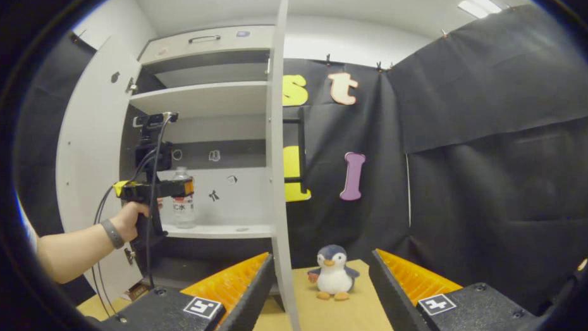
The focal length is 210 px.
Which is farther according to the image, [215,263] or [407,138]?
[407,138]

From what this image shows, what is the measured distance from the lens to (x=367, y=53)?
1.259 metres

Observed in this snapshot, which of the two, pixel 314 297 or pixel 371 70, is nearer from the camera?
pixel 314 297

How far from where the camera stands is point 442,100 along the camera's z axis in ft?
2.556

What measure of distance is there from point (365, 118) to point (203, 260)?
1.173 metres

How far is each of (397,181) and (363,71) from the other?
2.732 ft

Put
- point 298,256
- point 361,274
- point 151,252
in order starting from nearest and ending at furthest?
point 151,252
point 361,274
point 298,256

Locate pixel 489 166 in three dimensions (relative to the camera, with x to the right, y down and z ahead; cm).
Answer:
(82.4, -0.9, 56.4)

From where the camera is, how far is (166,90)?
488mm

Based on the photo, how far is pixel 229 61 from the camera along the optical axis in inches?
23.64

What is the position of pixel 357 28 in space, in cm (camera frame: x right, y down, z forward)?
(54.3, -148.3, 142.7)

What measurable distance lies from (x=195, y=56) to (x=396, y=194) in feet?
4.084

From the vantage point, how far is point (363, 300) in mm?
571

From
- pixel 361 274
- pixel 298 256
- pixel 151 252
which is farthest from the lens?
pixel 298 256

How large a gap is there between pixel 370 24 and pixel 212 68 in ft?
5.983

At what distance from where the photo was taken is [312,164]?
102.1 centimetres

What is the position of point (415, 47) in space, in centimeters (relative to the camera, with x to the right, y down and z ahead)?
(121.0, -143.9, 150.4)

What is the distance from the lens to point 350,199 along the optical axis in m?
1.060

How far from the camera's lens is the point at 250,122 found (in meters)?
0.784

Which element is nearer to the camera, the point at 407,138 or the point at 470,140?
the point at 470,140

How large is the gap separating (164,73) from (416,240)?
158.8 cm

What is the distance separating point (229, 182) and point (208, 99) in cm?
36.5

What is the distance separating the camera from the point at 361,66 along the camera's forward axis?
45.71 inches
